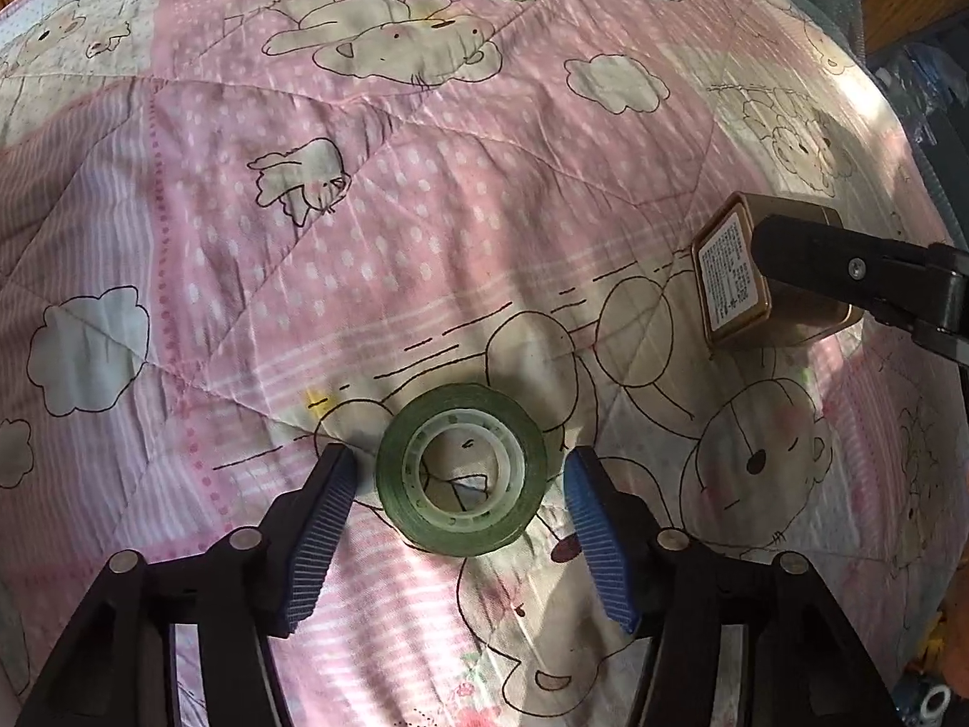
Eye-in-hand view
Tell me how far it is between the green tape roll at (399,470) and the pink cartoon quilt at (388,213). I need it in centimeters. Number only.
8.3
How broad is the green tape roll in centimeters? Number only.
4.9
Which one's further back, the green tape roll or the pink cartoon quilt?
pink cartoon quilt
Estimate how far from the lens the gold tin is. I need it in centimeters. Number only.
13.0
